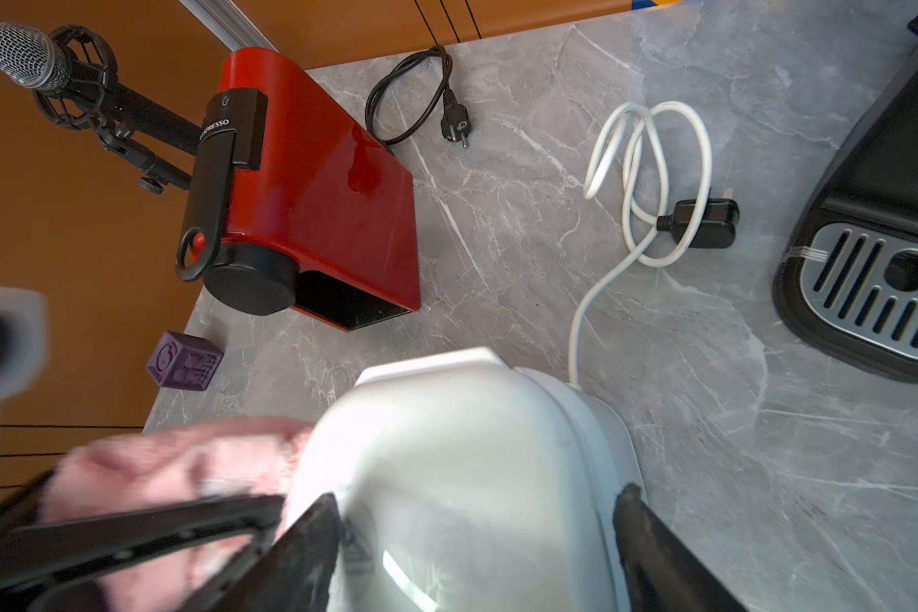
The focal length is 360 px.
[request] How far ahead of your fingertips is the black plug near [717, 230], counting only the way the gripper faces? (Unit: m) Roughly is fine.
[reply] 0.22 metres.
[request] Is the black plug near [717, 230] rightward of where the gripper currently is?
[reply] Yes.
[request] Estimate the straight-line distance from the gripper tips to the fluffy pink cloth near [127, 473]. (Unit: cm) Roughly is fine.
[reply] 13 centimetres.
